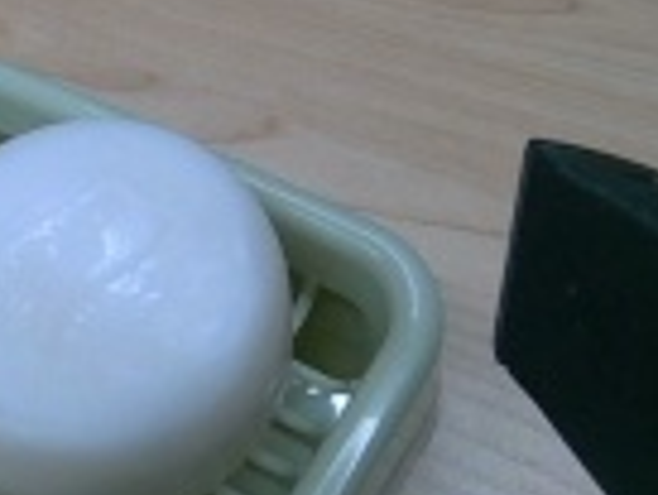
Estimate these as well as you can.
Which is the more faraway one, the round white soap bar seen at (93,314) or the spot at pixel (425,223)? the spot at pixel (425,223)
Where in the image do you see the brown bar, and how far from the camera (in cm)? brown bar not visible
